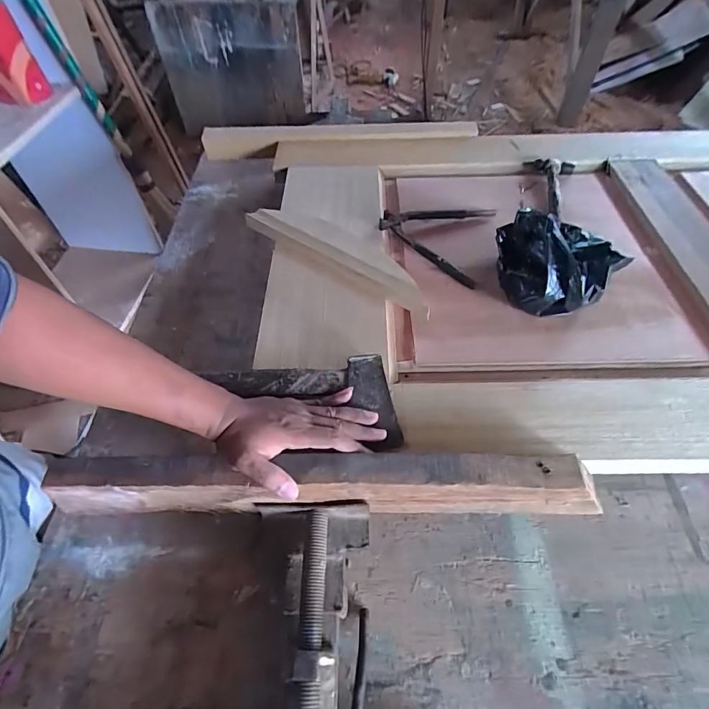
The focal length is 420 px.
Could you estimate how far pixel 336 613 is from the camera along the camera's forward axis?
0.437 m

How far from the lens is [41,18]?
1.356 meters

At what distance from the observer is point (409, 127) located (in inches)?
38.25

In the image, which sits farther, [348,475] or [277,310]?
[277,310]

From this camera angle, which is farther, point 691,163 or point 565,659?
point 691,163

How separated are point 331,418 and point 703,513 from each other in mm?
490

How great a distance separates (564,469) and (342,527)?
25.3cm

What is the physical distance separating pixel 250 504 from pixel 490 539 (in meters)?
0.298

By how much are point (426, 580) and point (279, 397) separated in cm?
28.1

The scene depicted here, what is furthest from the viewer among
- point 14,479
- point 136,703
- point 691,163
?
point 691,163

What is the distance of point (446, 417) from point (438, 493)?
0.336 ft

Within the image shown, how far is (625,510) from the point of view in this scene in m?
0.547

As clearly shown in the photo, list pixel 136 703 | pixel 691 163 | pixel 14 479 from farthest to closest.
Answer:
pixel 691 163 > pixel 14 479 > pixel 136 703

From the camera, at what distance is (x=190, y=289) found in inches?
32.11

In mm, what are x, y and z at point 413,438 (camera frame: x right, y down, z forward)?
(71, 101, 508)

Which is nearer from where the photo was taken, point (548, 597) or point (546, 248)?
point (548, 597)

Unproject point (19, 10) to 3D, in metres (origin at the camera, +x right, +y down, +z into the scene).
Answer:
(-1.076, -1.106, 1.355)

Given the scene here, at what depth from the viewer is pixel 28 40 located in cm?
138.6

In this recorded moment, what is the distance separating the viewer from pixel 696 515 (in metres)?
0.535

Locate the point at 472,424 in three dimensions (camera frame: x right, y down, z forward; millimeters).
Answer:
(144, 86, 517)

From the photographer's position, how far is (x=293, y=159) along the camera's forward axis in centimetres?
98.9

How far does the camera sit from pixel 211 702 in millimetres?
442

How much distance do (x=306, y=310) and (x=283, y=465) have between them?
0.265 m
